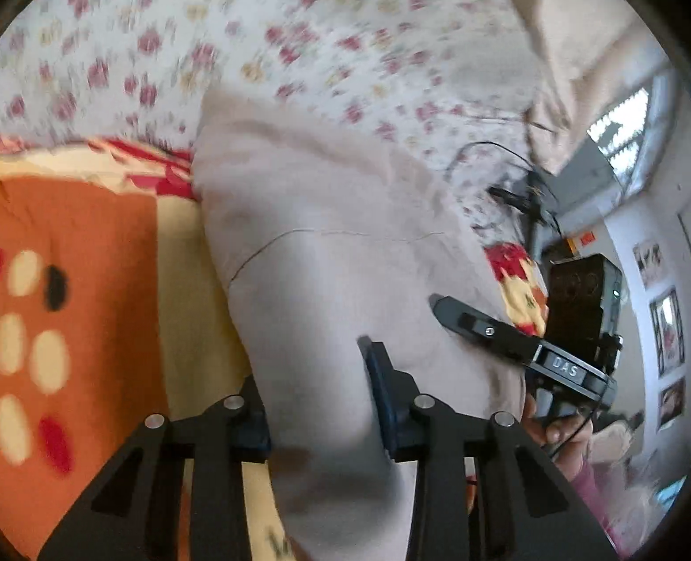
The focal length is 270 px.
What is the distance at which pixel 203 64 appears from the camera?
0.573ft

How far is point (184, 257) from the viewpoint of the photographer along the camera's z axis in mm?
176

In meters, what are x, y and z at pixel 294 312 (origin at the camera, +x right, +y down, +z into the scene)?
(-0.020, 0.013, 0.105)

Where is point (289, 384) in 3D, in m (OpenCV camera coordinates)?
(-0.020, 0.037, 0.090)

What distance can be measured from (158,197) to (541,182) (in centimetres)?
76.4

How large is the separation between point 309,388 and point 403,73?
0.424 m

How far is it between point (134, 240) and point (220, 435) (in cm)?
17.4

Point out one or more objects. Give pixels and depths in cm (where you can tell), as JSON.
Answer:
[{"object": "beige garment", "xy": [324, 255]}, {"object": "orange blanket", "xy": [77, 265]}, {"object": "floral sheet", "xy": [342, 57], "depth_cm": 25.5}]

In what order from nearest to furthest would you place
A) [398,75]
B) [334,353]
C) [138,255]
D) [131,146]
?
[334,353] → [138,255] → [131,146] → [398,75]

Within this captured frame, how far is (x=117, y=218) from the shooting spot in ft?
0.518

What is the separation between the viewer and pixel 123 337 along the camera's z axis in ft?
0.400

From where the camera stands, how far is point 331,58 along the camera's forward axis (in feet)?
0.811

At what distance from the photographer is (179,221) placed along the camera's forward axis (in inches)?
7.45

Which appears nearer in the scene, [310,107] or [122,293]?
[122,293]

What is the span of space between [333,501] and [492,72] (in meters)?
0.609

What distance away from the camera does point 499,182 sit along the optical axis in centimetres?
61.5

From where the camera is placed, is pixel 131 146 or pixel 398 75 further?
pixel 398 75

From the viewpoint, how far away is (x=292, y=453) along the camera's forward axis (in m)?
0.077
